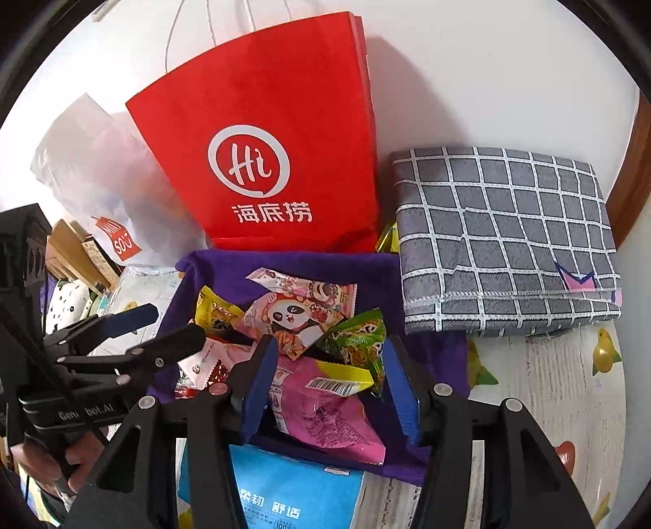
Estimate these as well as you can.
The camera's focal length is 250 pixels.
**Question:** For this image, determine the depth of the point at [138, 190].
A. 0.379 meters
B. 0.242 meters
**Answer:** B. 0.242 meters

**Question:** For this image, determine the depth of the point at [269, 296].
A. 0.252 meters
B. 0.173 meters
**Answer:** A. 0.252 meters

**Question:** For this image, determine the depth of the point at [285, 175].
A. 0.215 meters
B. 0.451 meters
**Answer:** A. 0.215 meters

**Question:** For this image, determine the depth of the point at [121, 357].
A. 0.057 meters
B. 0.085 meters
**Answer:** B. 0.085 meters

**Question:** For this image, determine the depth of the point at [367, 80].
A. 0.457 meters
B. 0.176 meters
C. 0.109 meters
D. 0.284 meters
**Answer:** B. 0.176 meters

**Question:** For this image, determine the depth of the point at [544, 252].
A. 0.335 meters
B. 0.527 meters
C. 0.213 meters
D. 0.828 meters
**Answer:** C. 0.213 meters

